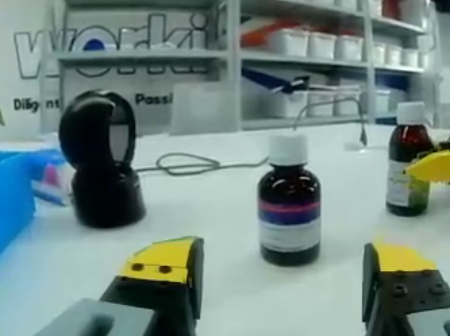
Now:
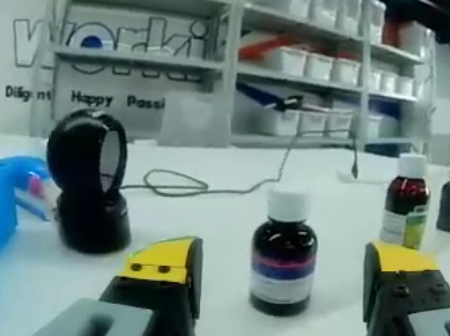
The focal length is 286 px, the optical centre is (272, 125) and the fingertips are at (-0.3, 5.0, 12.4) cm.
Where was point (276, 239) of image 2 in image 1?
[280, 184]
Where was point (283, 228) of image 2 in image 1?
[285, 173]
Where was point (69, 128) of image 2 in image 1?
[78, 109]
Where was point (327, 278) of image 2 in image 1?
[335, 229]
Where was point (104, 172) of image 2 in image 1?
[115, 148]
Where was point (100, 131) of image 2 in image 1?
[108, 107]
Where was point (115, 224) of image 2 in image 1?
[129, 197]
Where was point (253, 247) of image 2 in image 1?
[259, 197]
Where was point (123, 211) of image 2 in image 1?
[136, 184]
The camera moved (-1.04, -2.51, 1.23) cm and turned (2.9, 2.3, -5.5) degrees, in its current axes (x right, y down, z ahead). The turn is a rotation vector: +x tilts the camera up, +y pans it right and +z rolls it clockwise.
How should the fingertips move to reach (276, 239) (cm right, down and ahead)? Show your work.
In image 1: (280, 184)
Lens distortion: too large to triangulate
Estimated depth ≈ 18.0 cm
Right of the camera ≈ 0.2 cm
Down from the camera ≈ 7.6 cm
Offset = (right, down, depth) - fingertips = (0.2, 7.6, 18.0) - (-0.3, 5.0, 12.4) = (0.5, 2.6, 5.6) cm
Between the fingers? no
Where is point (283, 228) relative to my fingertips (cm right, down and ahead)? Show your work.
In image 1: (285, 173)
Lens distortion: too large to triangulate
Estimated depth ≈ 18.3 cm
Right of the camera ≈ 0.7 cm
Down from the camera ≈ 6.9 cm
Offset = (right, down, depth) - fingertips = (0.7, 6.9, 18.3) - (-0.3, 5.0, 12.4) = (1.0, 1.9, 5.9) cm
Between the fingers? no
